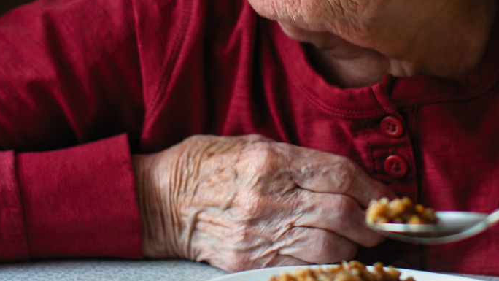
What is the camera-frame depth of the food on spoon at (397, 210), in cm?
73.9
